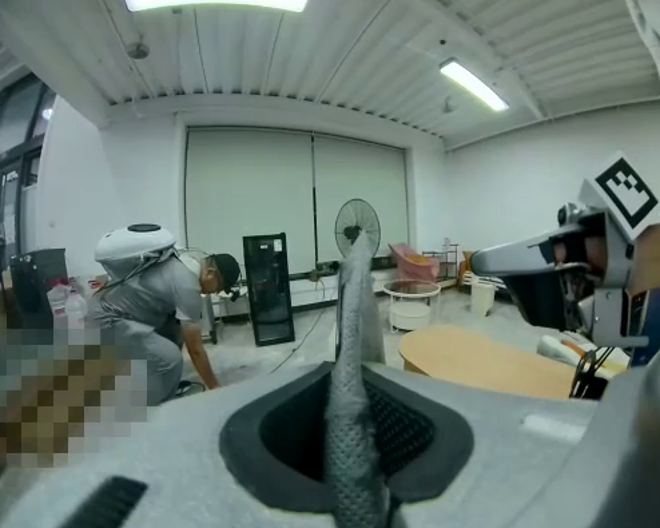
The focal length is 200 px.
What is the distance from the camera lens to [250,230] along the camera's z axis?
2678mm

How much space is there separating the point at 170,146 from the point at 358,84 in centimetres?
251.3

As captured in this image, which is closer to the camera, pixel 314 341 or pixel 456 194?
pixel 314 341

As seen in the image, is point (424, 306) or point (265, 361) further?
point (424, 306)

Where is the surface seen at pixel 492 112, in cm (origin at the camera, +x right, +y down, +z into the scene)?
(256.7, -243.2, 218.6)

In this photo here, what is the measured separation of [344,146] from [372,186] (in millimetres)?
817

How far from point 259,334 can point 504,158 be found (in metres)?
4.505

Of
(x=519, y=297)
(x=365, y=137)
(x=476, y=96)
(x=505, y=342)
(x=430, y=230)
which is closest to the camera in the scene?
(x=519, y=297)

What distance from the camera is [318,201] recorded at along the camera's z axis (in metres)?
2.979

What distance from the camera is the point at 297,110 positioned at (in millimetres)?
2402

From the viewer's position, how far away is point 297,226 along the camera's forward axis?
9.582ft

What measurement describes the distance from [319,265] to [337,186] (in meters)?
1.277

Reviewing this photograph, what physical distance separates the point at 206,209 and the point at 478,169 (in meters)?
4.592

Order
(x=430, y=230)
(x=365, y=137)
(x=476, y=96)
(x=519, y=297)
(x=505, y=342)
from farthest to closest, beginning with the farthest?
1. (x=430, y=230)
2. (x=365, y=137)
3. (x=476, y=96)
4. (x=505, y=342)
5. (x=519, y=297)

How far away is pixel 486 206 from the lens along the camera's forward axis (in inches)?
118.26

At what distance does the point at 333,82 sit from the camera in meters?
2.034

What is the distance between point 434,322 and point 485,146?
11.047 ft

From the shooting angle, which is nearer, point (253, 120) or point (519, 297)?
point (519, 297)

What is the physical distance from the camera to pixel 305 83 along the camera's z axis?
80.58 inches

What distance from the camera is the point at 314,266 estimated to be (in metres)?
3.092

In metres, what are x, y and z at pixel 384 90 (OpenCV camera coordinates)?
(0.704, -2.348, 2.149)

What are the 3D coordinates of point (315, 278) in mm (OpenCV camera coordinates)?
(-206, 215, 2930)

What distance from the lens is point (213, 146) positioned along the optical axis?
2.328m
